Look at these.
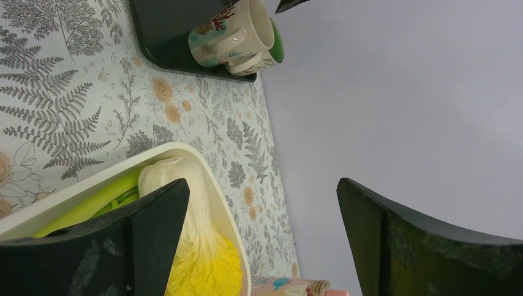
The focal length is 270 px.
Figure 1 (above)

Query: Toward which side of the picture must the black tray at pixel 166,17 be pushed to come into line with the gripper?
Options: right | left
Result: right
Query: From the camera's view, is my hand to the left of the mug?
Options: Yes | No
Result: No
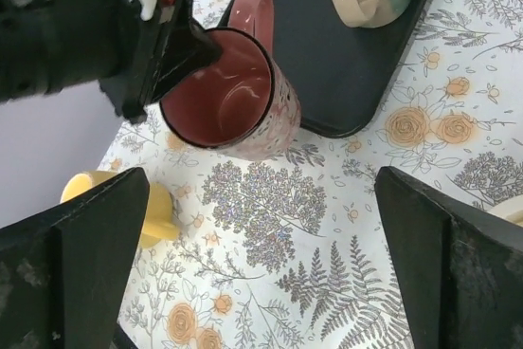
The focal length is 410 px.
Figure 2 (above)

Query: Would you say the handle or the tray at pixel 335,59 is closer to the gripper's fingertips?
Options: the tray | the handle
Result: the handle
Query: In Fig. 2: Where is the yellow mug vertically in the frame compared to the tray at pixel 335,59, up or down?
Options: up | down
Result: down
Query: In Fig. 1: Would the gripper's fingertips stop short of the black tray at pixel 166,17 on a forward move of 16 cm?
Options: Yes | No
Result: Yes
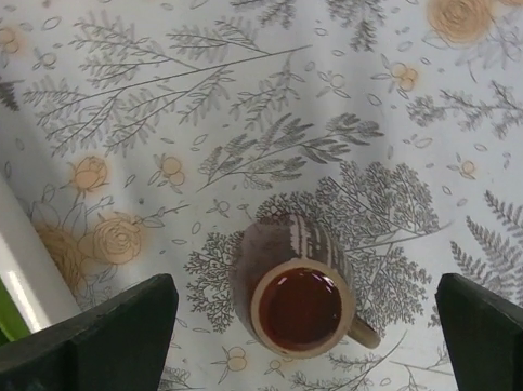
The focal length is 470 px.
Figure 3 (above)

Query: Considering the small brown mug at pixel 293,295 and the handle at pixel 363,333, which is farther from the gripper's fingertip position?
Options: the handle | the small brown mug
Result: the handle
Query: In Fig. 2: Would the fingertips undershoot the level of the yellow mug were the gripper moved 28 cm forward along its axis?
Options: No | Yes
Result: No
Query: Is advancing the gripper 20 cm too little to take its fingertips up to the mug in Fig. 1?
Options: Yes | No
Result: Yes
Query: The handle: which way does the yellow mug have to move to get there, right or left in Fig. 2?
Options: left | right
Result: right
